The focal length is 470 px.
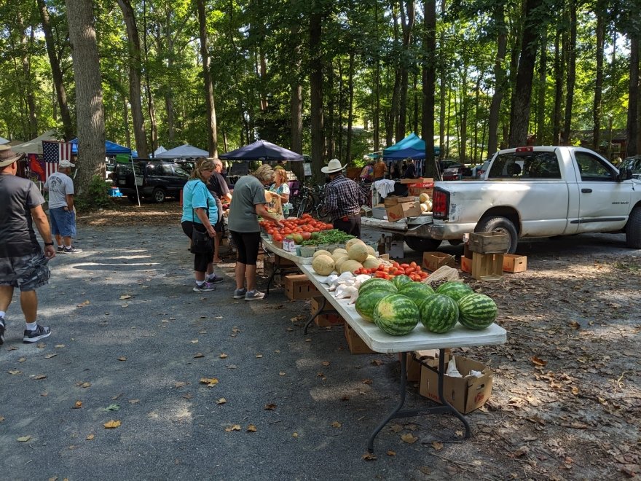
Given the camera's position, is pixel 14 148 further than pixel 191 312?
Yes

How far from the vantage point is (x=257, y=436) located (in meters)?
3.47

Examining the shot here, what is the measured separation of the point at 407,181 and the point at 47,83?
5396cm

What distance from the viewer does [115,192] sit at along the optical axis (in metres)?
21.5

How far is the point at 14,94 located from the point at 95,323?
3362cm

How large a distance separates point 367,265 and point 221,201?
543 centimetres

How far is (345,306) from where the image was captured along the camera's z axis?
12.6 feet

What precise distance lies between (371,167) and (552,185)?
1405 cm

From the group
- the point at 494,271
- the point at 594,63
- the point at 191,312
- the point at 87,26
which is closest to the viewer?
the point at 191,312

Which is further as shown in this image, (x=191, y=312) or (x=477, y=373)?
(x=191, y=312)

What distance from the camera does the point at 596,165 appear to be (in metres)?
9.17

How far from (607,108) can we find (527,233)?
28.3m

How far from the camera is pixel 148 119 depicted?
204 feet

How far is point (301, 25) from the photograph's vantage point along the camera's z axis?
54.5ft

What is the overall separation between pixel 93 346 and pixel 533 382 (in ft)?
14.9

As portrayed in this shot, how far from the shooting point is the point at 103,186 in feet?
55.1

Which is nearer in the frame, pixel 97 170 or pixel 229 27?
pixel 97 170

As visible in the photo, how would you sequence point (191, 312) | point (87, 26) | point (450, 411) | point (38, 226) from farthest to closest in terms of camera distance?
1. point (87, 26)
2. point (191, 312)
3. point (38, 226)
4. point (450, 411)

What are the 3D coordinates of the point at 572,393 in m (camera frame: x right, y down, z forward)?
(2.12, 1.29, 4.00)

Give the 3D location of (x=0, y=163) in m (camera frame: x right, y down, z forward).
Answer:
(-3.33, -0.80, 4.94)

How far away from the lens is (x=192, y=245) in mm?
7219

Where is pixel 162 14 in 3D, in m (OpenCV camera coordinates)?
(-13.23, -18.88, 39.62)

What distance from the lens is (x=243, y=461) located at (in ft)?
10.4
